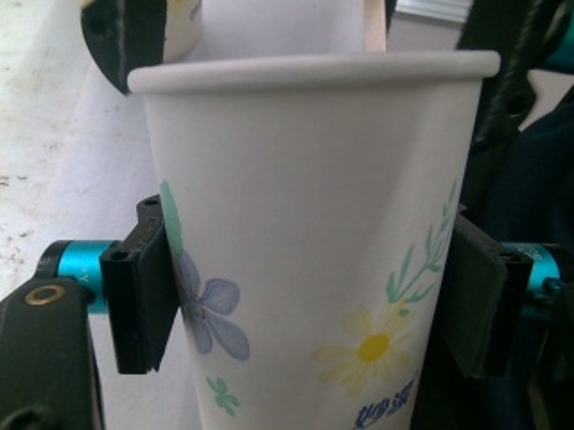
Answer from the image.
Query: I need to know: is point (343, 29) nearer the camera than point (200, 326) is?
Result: No.
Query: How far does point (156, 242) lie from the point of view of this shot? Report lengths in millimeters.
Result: 79 millimetres.
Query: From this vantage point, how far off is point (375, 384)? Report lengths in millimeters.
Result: 78 millimetres.
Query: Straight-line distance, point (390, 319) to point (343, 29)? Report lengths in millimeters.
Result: 189 millimetres.
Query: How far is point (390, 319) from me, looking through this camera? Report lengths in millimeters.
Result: 73 millimetres.
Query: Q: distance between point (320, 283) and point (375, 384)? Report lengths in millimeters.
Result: 28 millimetres.
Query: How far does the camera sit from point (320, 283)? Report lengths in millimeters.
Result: 66 millimetres.
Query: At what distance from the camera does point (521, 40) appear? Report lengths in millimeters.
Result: 76 millimetres.
